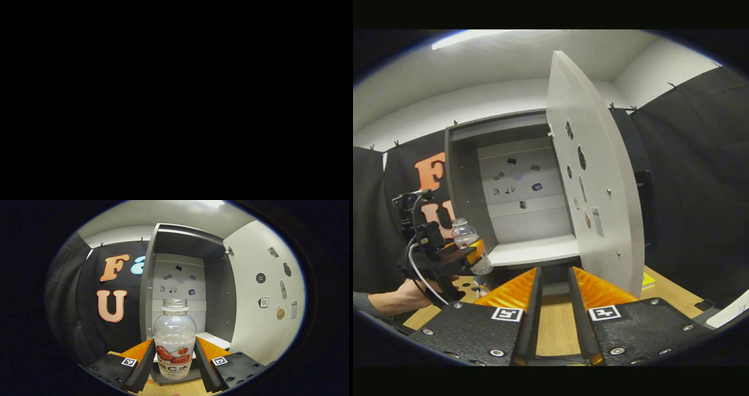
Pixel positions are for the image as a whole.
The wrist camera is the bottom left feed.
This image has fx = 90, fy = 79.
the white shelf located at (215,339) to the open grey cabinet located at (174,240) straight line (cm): 63.0
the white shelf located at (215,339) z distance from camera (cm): 37.5
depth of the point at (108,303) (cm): 58.9
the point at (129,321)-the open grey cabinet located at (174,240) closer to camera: open grey cabinet located at (174,240)
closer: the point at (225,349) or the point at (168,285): point at (225,349)
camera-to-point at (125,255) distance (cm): 68.3
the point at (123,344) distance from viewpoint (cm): 57.4
